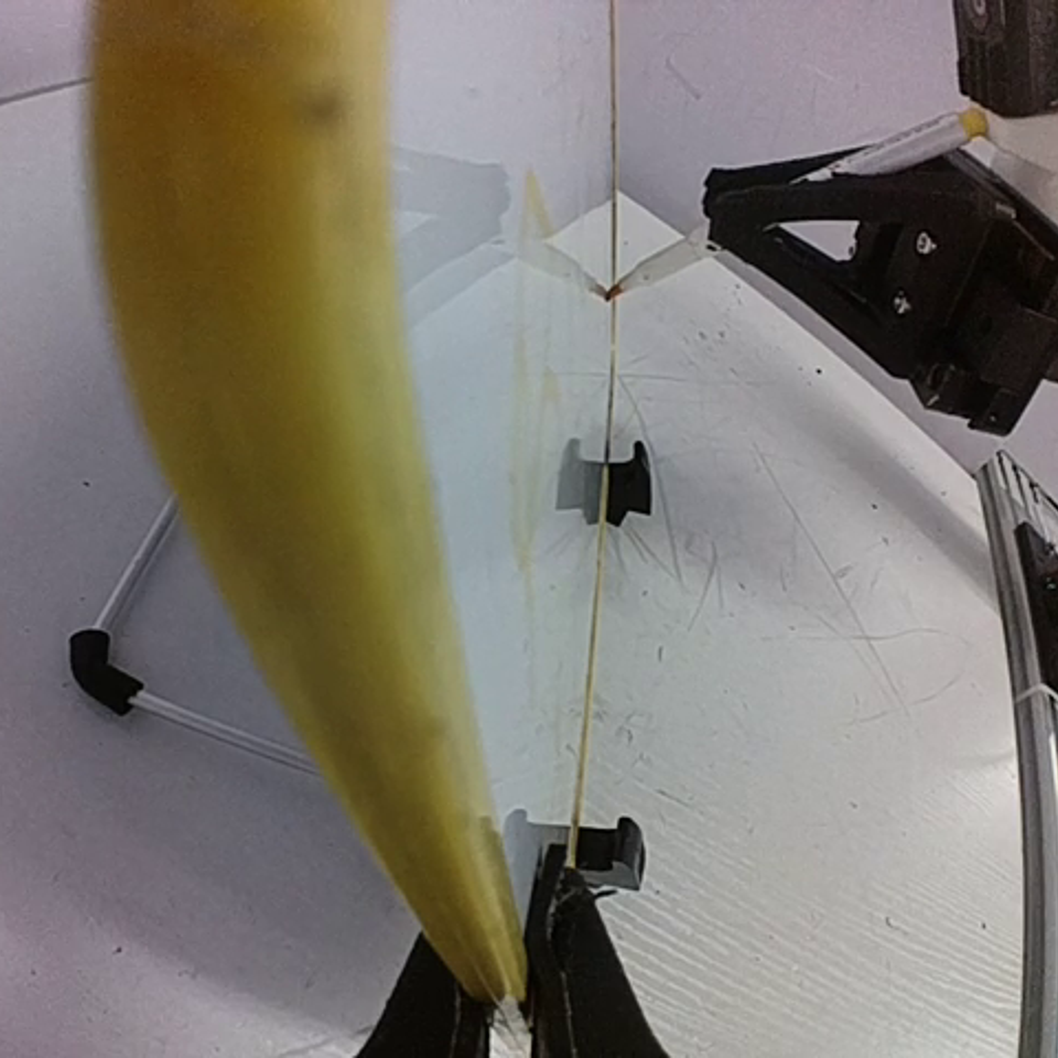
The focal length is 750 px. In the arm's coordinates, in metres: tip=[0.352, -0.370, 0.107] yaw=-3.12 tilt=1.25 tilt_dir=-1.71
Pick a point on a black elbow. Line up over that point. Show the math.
Black elbow: pixel (109, 671)
Where the gripper would land: (338, 979)
Gap right in the image ≈ -0.076 m
Gap up in the image ≈ 0.067 m
Image right, in the arm's axes = (cos(yaw), sin(yaw)) = (cos(-3.12), sin(-3.12)) = (-1.000, -0.022)
Image up, in the arm's axes = (-sin(yaw), cos(yaw)) = (0.022, -1.000)
Move = gap right · image right + gap up · image up = -0.076 · (-1.000, -0.022) + 0.067 · (0.022, -1.000) = (0.077, -0.065) m
Target = tip + move = (0.352, -0.370) + (0.077, -0.065) = (0.429, -0.435) m
Length of the move = √(0.077² + (-0.065)²) = 0.101 m
Already lined up (within 0.02 m)? 0.101 ≥ 0.02, so no
